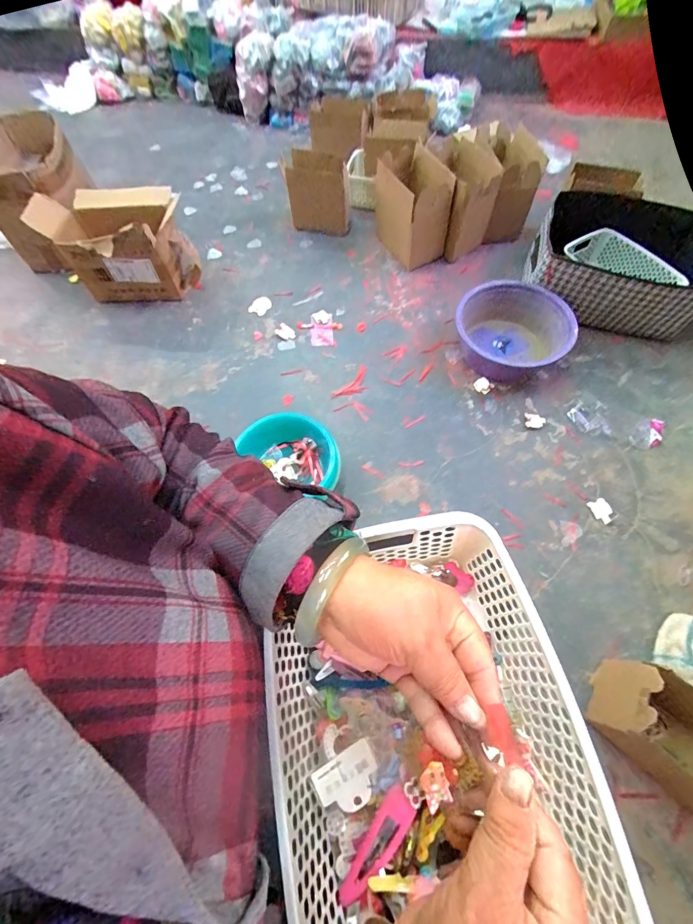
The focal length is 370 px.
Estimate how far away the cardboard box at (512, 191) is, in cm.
116.0
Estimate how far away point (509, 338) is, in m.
0.939
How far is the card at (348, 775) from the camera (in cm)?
27.8
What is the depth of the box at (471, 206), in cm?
116.4
